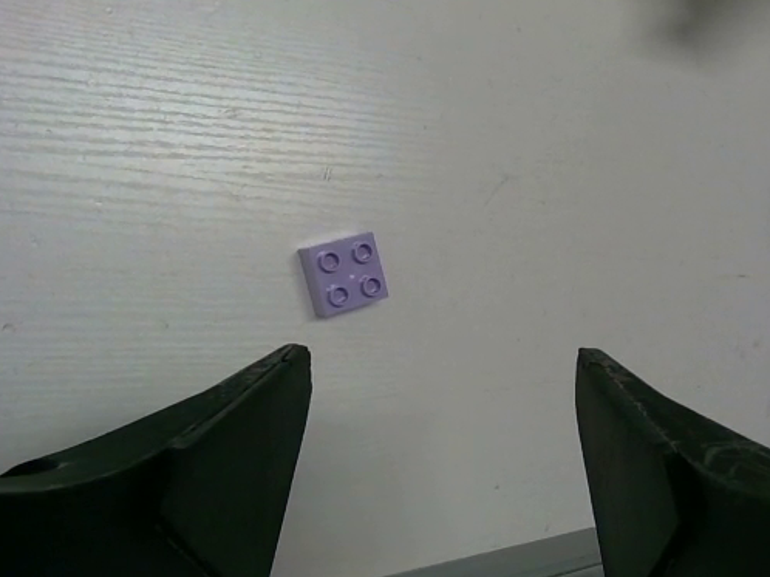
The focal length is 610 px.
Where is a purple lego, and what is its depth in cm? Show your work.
Pixel: (344, 274)
Edge pixels: (308, 284), (381, 264)
Size in the image = sqrt((381 - 308)**2 + (284 - 264)**2) = 76 px
True size ~ 3.4 cm
Distance = focal length * true size / size in the image = 610 * 3.4 / 76 = 27.3 cm
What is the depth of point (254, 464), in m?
0.111
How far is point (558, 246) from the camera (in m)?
0.352
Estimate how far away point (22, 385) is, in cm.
23.4
